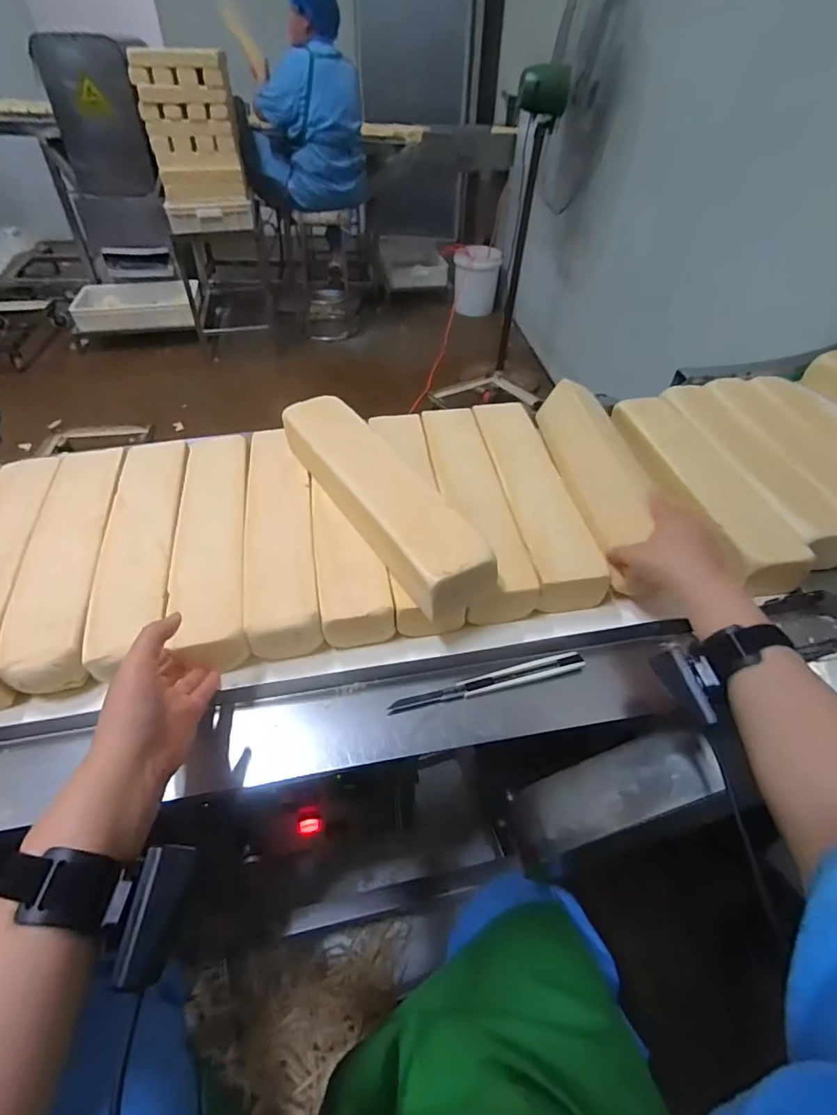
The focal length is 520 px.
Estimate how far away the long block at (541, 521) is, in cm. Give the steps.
Edges: (511, 403), (579, 610)
True size across the view ≈ 28.2 cm
Apparent size = √((579 - 511)² + (610 - 403)²) = 218 px
Depth = focal length · true size / apparent size = 520 · 28.2 / 218 = 67.3 cm
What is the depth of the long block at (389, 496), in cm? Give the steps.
Edges: (307, 399), (474, 604)
True size across the view ≈ 29.8 cm
Apparent size = √((474 - 307)² + (604 - 399)²) = 264 px
Depth = focal length · true size / apparent size = 520 · 29.8 / 264 = 58.7 cm
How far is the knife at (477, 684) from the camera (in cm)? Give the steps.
Edges: (391, 704), (584, 661)
True size across the view ≈ 19.1 cm
Apparent size = √((584 - 391)² + (704 - 661)²) = 198 px
Depth = focal length · true size / apparent size = 520 · 19.1 / 198 = 50.2 cm
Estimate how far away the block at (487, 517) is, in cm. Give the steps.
Edges: (461, 409), (509, 622)
True size across the view ≈ 28.0 cm
Apparent size = √((509 - 461)² + (622 - 409)²) = 218 px
Depth = focal length · true size / apparent size = 520 · 28.0 / 218 = 66.8 cm
